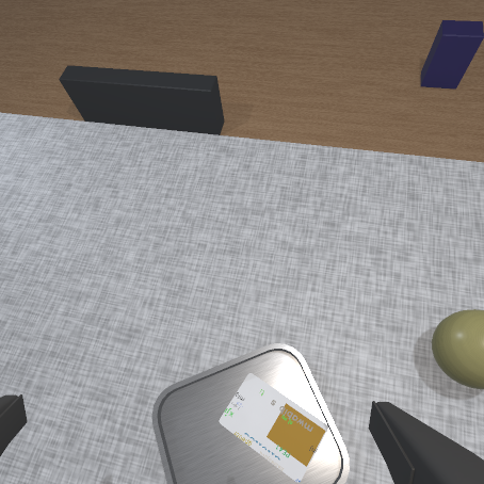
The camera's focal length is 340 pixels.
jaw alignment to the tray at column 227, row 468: 0.1cm to the right, 19.1cm down
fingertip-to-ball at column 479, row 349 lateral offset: 19.8cm to the right
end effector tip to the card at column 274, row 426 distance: 24.8cm
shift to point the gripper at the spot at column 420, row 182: 22.7cm to the right, 4.8cm up
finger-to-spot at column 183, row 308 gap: 28.4cm
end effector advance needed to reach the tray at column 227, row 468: 16.4cm
